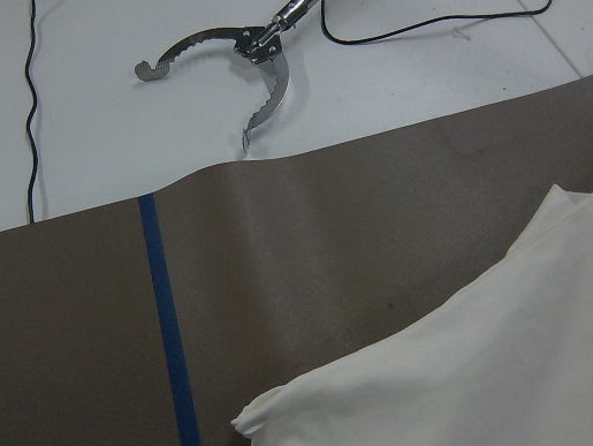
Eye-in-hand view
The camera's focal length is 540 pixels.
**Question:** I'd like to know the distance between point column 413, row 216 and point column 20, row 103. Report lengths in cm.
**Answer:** 42.0 centimetres

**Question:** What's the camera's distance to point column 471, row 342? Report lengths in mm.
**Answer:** 285 millimetres

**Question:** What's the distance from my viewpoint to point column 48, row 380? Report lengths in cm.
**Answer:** 28.1 centimetres

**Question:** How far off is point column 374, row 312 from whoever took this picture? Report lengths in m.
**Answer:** 0.298 metres

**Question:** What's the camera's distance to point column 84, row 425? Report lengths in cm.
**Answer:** 26.9 centimetres

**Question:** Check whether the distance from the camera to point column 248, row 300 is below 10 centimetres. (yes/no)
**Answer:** no

